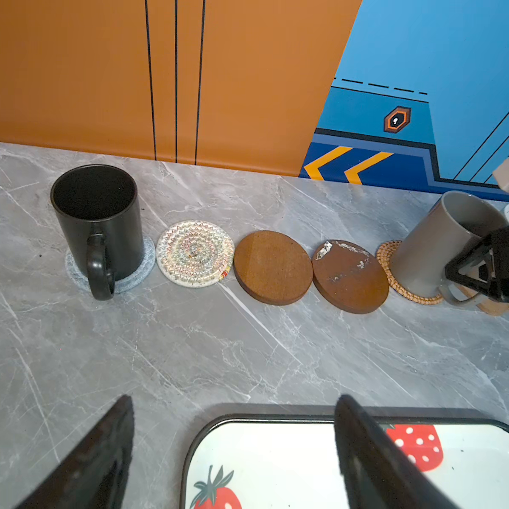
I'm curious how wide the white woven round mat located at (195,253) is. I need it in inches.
3.9 inches
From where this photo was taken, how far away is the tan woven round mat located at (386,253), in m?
0.437 meters
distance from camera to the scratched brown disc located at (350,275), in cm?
39.2 centimeters
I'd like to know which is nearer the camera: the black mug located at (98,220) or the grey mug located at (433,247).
The black mug
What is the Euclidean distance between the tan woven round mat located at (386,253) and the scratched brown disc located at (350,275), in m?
0.091 meters
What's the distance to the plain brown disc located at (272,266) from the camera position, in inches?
15.0 inches
